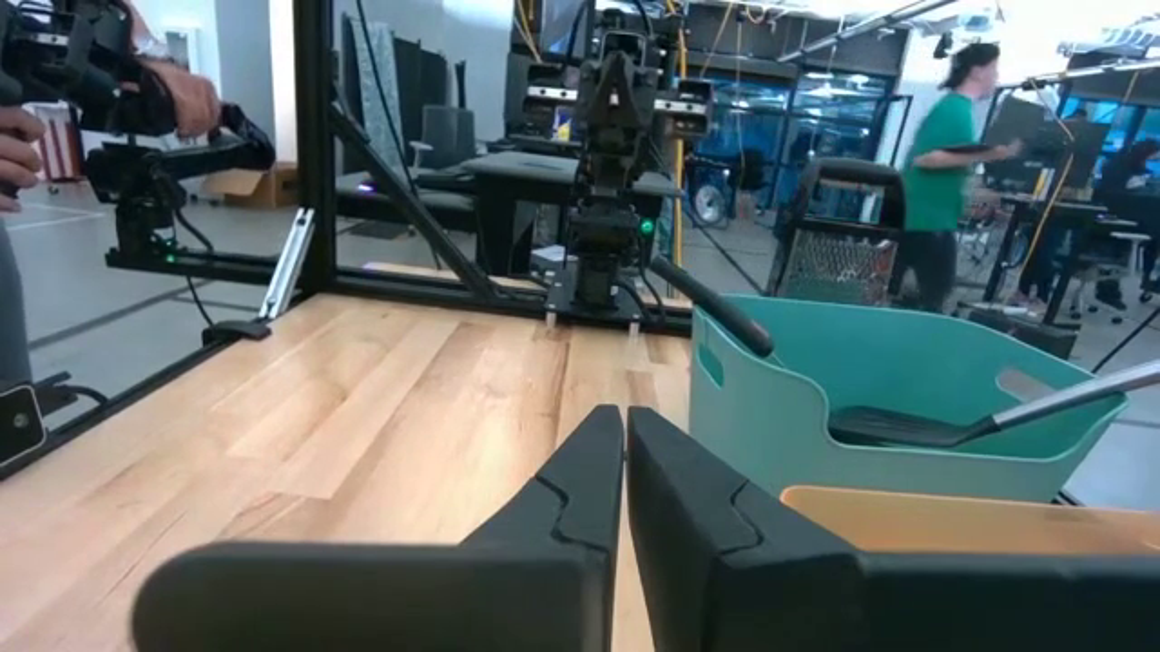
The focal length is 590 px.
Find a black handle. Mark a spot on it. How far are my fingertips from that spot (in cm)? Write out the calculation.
Where the fingertips would meet: pixel (632, 430), depth ≈ 10.9 cm
Black handle: pixel (722, 310), depth ≈ 46.9 cm
Forward = object depth − fingertip depth = 46.9 − 10.9 = 36.0 cm
Right of the fingertips ≈ 10.7 cm
Down from the fingertips ≈ -3.4 cm
Distance = √(forward² + right² + down²) = √(36.0² + 10.7² + (-3.4)²) = 37.7 cm
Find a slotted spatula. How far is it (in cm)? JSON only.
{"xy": [867, 426], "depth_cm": 45.6}
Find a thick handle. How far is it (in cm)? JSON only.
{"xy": [1142, 377], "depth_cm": 37.5}
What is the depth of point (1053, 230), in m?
4.24
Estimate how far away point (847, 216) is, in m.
0.61
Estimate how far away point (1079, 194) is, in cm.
408.6
